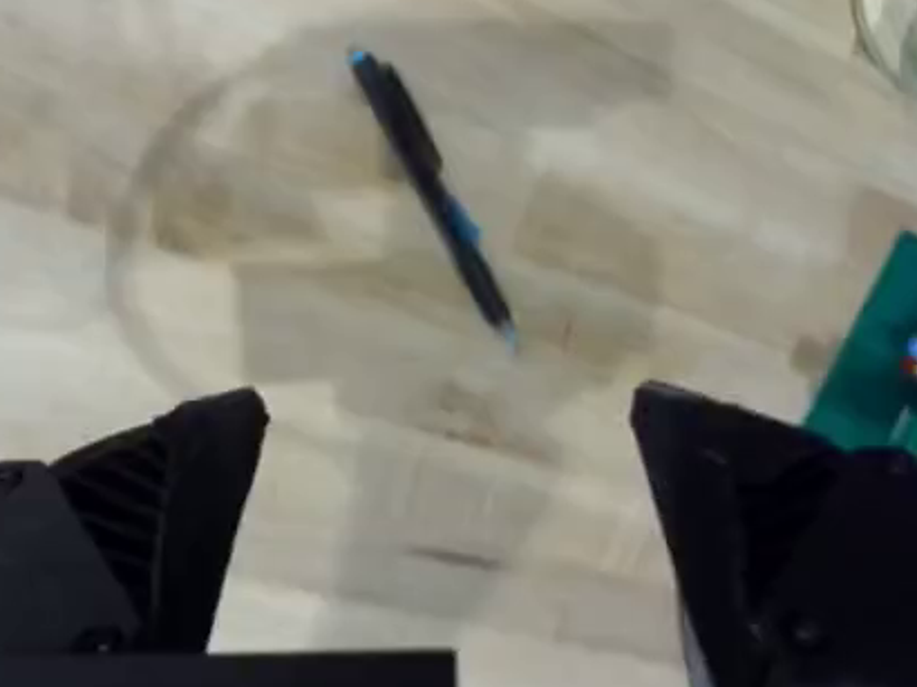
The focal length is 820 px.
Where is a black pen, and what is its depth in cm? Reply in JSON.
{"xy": [392, 104], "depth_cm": 33.5}
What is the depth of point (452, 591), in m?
0.41
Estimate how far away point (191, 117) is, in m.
0.33
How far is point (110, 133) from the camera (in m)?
0.32
